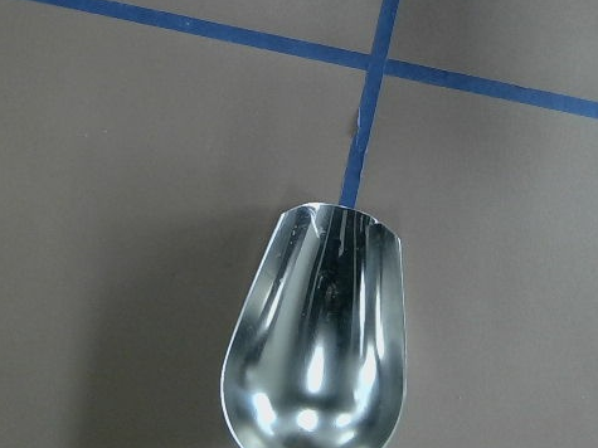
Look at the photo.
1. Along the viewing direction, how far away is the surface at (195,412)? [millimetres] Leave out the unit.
348
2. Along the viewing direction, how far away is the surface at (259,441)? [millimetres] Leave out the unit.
315
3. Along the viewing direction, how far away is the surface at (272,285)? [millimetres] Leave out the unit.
330
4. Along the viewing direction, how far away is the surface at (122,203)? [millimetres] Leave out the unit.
351
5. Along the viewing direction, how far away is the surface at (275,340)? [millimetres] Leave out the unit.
322
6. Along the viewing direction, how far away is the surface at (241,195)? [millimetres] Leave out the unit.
349
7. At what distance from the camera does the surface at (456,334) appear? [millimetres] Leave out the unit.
347
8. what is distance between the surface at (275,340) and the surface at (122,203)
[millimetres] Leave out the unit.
124
